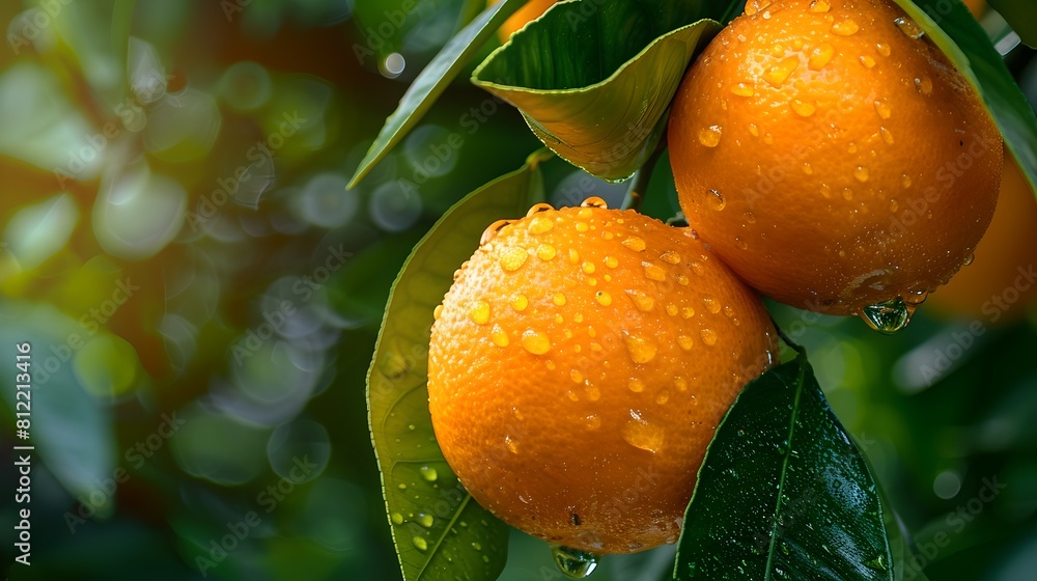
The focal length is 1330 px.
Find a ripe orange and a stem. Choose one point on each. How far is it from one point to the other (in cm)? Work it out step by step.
Ripe orange: at (590, 372), depth: about 27.0 cm
Stem: at (642, 180), depth: about 32.0 cm
Difference in the image plane: about 4.6 cm
Depth difference = 32.0 - 27.0 = 5.0 cm
Distance = sqrt(difference in the image plane^2 + depth difference^2) = sqrt(4.6^2 + 5.0^2) = 6.8 cm
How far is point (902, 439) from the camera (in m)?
0.478
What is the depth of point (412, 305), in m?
0.329
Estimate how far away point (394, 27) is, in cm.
45.9
